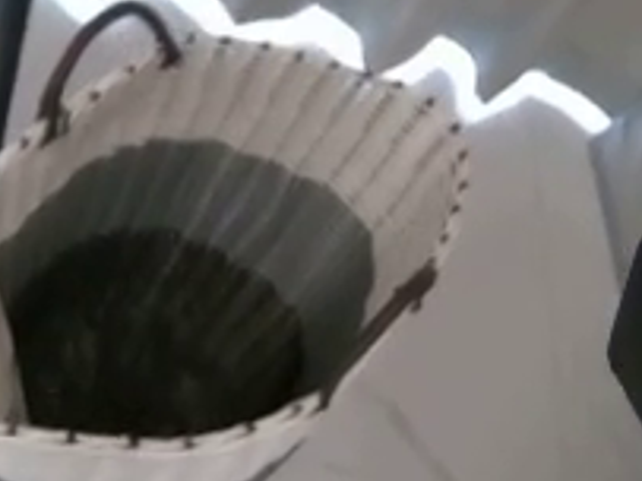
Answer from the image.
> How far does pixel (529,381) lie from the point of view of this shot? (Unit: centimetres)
about 140.4 cm
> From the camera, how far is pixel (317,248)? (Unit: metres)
about 1.083 m
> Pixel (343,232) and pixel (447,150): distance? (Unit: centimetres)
about 15.9 cm
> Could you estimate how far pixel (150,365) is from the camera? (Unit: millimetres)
about 1157 mm
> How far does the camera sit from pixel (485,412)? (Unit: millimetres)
about 1350 mm
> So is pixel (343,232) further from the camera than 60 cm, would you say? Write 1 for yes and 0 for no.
1
